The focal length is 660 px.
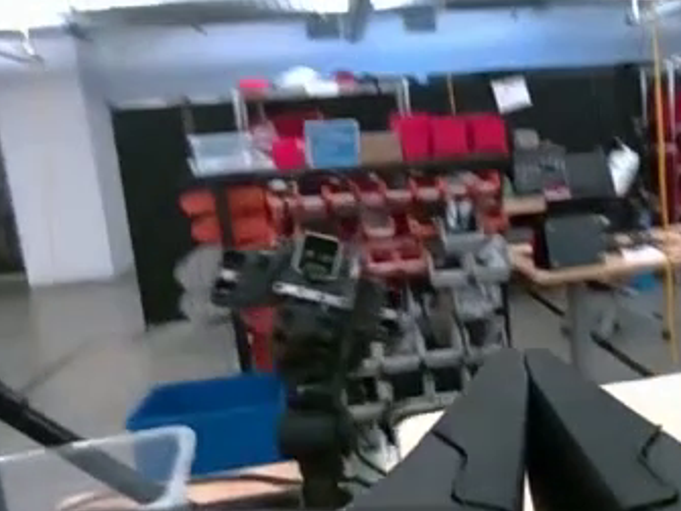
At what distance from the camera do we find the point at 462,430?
7.3 centimetres

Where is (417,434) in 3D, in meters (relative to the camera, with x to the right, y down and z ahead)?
(0.062, 0.141, 0.515)

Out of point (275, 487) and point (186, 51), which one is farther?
point (186, 51)

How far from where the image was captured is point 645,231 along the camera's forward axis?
2.838 meters

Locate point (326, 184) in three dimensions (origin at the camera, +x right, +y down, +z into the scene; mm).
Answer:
(-42, -263, 2498)

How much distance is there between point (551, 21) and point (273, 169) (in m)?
3.637

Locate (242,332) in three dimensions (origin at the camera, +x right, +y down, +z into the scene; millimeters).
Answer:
(-423, 350, 3085)

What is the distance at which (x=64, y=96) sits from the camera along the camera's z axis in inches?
228.29

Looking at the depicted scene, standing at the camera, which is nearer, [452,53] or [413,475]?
[413,475]

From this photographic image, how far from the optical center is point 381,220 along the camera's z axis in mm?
2522

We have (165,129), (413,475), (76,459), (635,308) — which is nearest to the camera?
(413,475)

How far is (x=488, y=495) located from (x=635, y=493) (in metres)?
0.013

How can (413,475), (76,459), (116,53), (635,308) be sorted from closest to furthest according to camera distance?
(413,475) → (76,459) → (635,308) → (116,53)

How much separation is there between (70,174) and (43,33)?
1128 mm

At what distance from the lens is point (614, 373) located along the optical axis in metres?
3.209

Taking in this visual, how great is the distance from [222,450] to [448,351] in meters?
0.888

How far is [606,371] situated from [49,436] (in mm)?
3034

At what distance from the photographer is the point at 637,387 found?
53.1 centimetres

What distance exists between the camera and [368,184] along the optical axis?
249.2 centimetres

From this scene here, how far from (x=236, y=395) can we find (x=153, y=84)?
372.2 centimetres

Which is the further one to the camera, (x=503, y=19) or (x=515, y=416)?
(x=503, y=19)

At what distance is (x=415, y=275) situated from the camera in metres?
2.498

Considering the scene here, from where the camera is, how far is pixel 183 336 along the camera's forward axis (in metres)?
4.855
